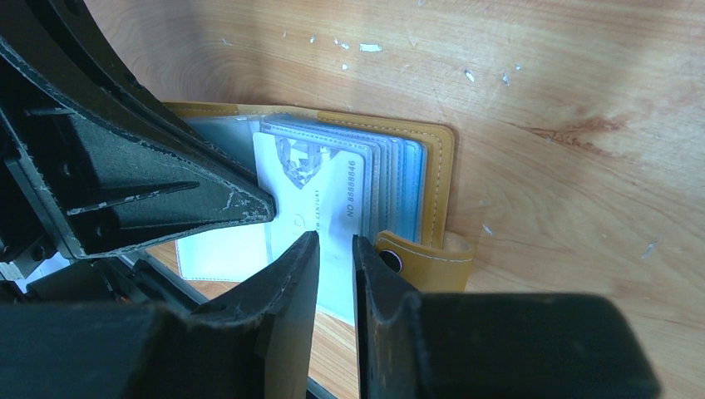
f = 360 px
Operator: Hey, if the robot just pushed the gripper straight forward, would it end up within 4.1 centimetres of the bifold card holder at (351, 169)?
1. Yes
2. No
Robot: 1.
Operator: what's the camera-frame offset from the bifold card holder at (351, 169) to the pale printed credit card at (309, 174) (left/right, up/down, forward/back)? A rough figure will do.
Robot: 2 centimetres left; 0 centimetres down; 1 centimetre forward
